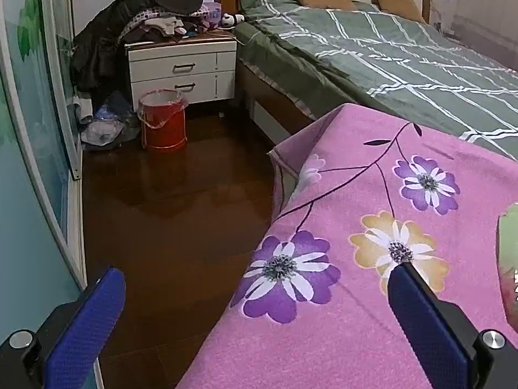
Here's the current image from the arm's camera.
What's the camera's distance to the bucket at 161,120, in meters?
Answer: 1.577 meters.
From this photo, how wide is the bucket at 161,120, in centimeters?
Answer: 21.6 centimeters.
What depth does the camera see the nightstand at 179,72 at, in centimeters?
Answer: 168.7 centimeters.
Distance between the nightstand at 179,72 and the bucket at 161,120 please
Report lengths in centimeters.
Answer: 30.2 centimeters.
